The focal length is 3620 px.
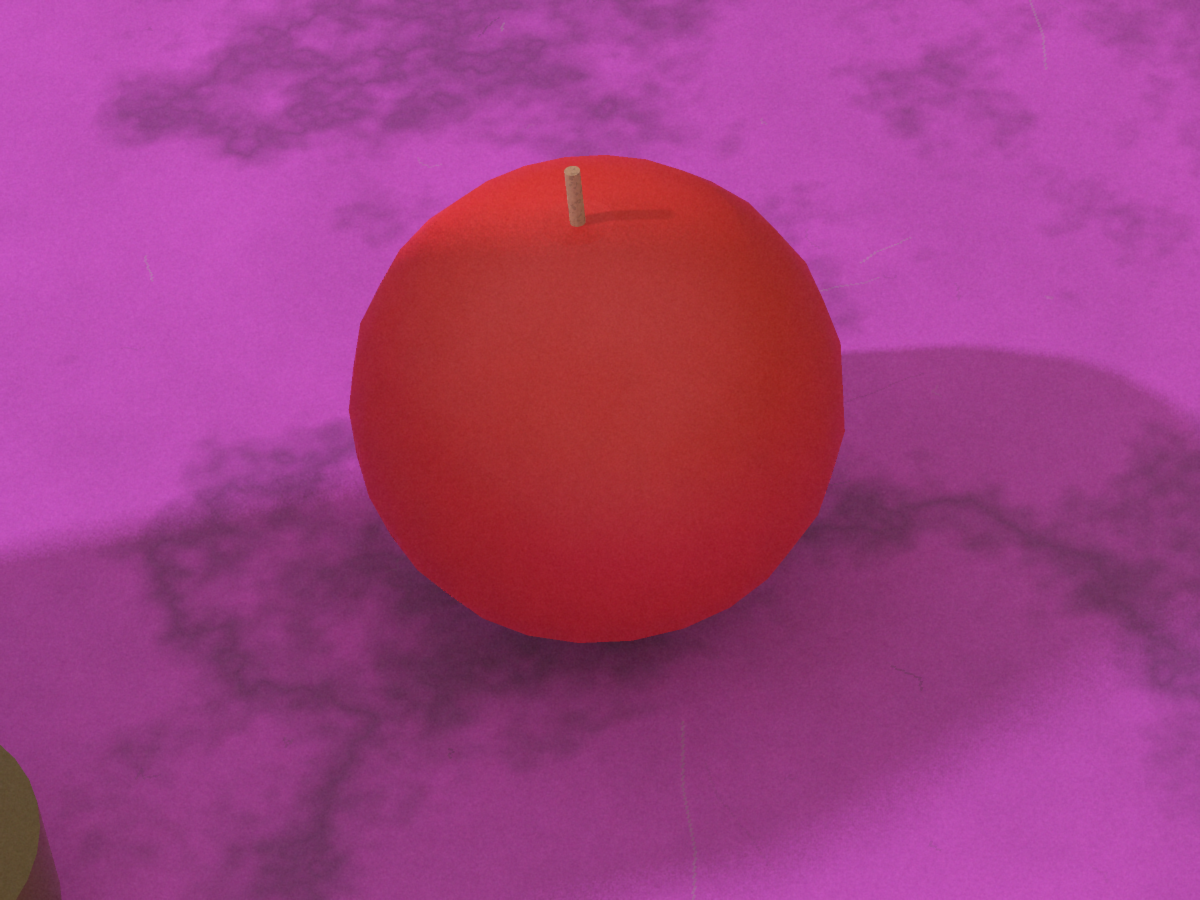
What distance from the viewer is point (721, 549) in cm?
56.9

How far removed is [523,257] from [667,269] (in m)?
0.023

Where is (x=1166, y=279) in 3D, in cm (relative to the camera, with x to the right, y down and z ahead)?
(10.4, -3.1, 66.3)

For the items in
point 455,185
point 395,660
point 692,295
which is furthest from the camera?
point 455,185

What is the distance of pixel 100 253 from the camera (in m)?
0.695

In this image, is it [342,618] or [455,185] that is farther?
[455,185]

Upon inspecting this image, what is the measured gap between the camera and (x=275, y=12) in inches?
29.48

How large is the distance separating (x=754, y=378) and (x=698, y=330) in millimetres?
12

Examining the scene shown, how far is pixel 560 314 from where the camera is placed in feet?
1.832

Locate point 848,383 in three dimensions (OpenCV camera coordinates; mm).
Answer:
(45, -12, 649)

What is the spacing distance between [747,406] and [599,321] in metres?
0.027

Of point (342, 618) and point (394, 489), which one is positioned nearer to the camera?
point (394, 489)

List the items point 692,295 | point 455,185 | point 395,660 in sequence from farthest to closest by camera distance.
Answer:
point 455,185
point 395,660
point 692,295

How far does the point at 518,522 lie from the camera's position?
1.844 ft

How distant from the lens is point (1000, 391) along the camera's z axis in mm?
644

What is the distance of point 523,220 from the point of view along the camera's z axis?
57.2 cm

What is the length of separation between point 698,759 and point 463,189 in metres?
0.159

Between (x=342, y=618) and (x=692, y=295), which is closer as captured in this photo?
(x=692, y=295)

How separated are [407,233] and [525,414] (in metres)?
0.142

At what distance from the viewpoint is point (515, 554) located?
1.856 feet

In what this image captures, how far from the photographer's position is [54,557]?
24.91 inches

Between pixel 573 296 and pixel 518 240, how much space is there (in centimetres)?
1.6

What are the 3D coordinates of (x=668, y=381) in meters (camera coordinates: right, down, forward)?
(0.011, -0.011, 0.557)
